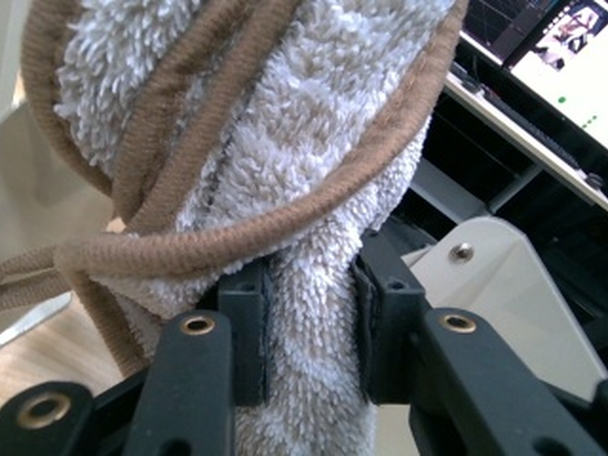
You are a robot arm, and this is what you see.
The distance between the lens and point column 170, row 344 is 6.1 cm.
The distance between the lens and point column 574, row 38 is 161.8 cm.
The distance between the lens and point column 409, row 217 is 218.3 cm.
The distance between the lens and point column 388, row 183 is 9.1 cm.
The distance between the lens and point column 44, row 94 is 7.4 cm.
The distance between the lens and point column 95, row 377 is 20.5 cm.
